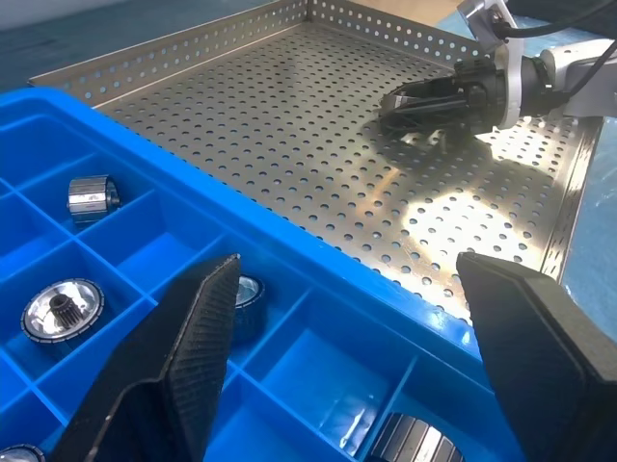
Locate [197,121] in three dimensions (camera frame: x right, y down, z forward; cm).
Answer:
(-10.4, -10.4, 35.4)

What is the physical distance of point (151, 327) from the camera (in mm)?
68

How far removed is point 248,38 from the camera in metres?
0.485

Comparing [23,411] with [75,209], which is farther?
[75,209]

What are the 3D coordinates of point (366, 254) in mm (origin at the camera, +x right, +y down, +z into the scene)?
(39, 15, 250)

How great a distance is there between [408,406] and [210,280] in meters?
0.133

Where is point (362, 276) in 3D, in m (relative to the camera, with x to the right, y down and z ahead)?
(0.024, 0.019, 0.165)

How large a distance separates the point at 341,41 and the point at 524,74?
272mm

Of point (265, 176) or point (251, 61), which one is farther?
point (251, 61)

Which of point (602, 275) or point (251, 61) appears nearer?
point (602, 275)

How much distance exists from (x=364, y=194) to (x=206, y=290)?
0.226 meters

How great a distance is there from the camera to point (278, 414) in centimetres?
14.9

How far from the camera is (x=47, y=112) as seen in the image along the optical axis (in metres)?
0.235

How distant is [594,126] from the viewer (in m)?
0.367

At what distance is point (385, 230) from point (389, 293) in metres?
0.112

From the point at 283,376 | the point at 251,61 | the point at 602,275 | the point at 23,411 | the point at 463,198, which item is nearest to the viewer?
the point at 23,411

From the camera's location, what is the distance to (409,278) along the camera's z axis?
0.779 ft

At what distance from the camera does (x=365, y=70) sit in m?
0.448

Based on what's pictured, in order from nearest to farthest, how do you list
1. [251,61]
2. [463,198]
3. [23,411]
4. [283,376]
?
1. [23,411]
2. [283,376]
3. [463,198]
4. [251,61]

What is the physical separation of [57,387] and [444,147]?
33.4 centimetres

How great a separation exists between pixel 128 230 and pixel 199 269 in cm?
14.2

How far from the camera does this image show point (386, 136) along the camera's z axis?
354 millimetres

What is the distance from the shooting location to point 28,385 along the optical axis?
13.7 cm
